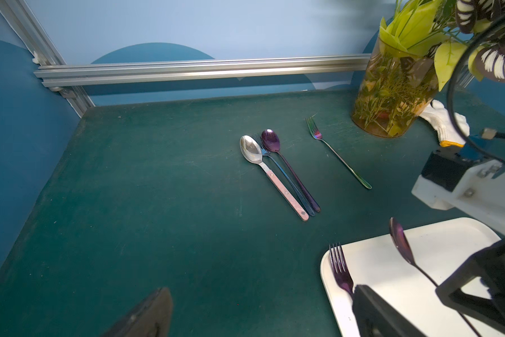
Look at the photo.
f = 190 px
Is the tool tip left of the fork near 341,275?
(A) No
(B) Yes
(B)

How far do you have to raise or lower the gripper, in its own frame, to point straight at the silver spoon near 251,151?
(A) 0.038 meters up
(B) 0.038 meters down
(B)

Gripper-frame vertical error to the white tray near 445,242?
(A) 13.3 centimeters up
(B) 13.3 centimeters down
(B)

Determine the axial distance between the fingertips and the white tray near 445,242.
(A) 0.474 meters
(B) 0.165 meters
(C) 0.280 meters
(B)

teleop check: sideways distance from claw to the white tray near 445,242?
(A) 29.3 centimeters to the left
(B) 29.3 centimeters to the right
(B)

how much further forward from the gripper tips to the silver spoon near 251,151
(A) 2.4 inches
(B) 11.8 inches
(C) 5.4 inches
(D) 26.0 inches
(B)

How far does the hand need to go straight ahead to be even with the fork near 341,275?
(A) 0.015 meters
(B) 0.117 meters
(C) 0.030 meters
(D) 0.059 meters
(B)

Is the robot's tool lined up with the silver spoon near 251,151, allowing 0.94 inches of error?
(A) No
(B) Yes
(A)

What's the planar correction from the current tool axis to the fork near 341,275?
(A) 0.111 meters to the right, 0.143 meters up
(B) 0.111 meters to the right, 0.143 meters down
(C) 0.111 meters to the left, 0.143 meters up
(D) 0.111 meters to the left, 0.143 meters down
(B)

